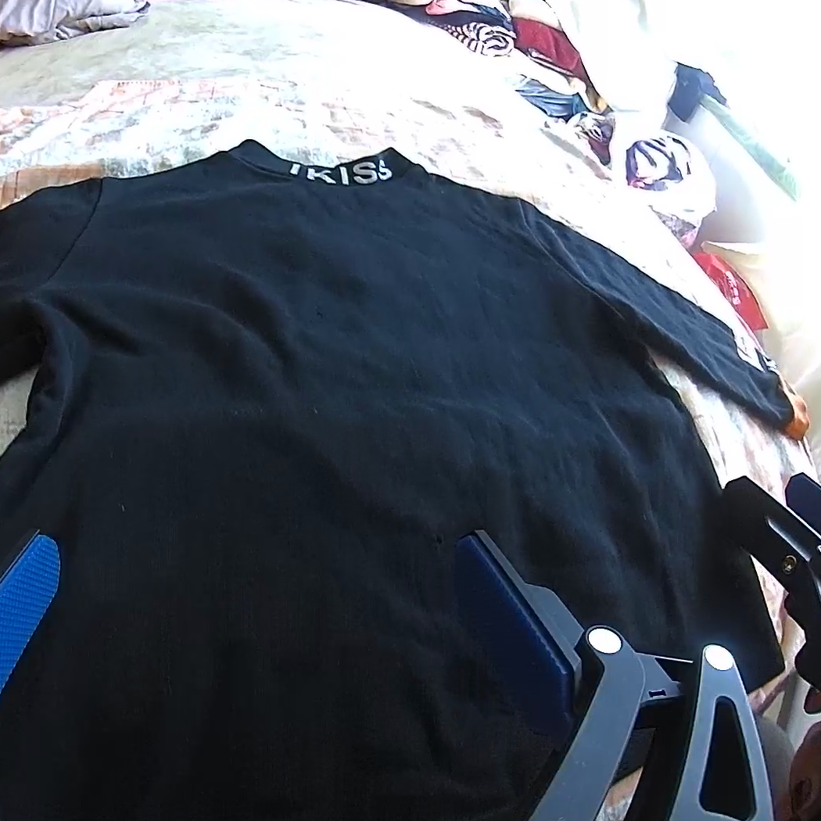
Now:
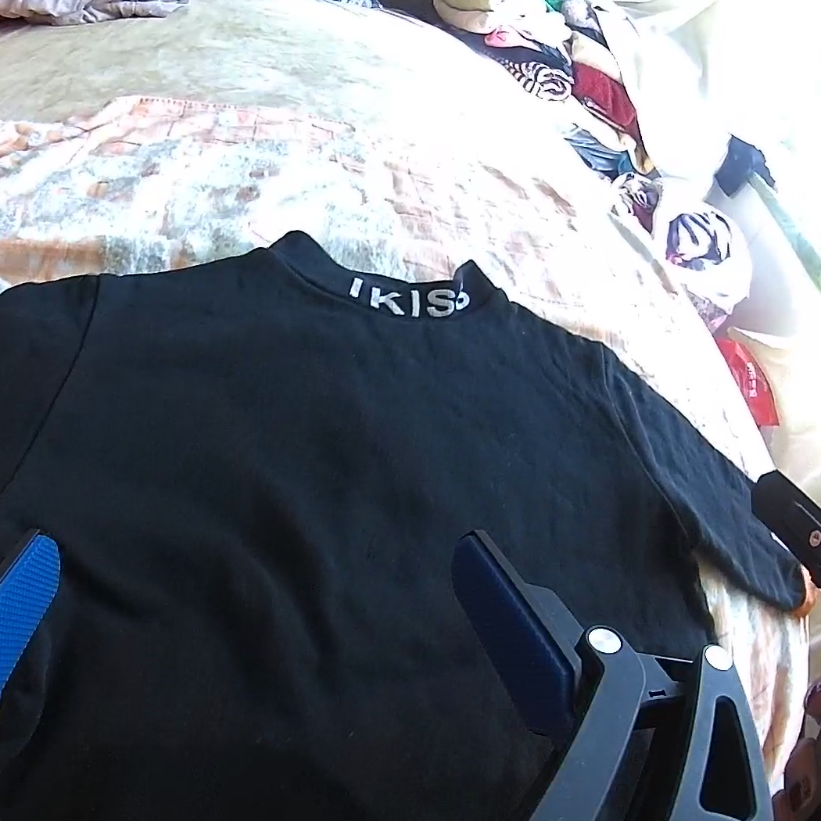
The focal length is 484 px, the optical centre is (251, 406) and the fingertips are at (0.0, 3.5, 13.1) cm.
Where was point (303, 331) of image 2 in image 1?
[254, 194]
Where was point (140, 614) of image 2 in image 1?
[140, 351]
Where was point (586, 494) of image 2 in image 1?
[513, 290]
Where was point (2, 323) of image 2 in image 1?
[32, 209]
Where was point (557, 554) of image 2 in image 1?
[492, 326]
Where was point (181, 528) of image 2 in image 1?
[170, 299]
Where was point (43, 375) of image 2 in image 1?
[65, 231]
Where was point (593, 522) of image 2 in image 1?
[525, 310]
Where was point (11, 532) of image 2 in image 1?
[47, 307]
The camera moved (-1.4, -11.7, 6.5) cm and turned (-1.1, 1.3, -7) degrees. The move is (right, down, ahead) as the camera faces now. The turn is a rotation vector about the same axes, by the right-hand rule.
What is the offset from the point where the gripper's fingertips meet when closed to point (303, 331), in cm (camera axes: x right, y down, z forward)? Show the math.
Match in image 1: (254, 194)
Lens distortion: too large to triangulate
Estimated depth ≈ 25.6 cm
Right of the camera = (x - centre x) * depth / focal length = (303 - 251) * 25.6 / 484 = 2.8 cm
Down from the camera = (y - centre y) * depth / focal length = (331 - 406) * 25.6 / 484 = -4.0 cm
From the fingertips = (right, down, depth) - fingertips = (2.8, -4.0, 25.6) - (0.0, 3.5, 13.1) = (2.8, -7.5, 12.5) cm
If I closed now, would that point be between the fingertips? no
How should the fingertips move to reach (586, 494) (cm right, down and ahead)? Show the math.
Match in image 1: (513, 290)
Lens distortion: too large to triangulate
Estimated depth ≈ 23.5 cm
Right of the camera ≈ 20.0 cm
Down from the camera ≈ 5.3 cm
From the fingertips = (right, down, depth) - fingertips = (20.0, 5.3, 23.5) - (0.0, 3.5, 13.1) = (20.0, 1.8, 10.4) cm
If I closed now, would that point be between the fingertips? no
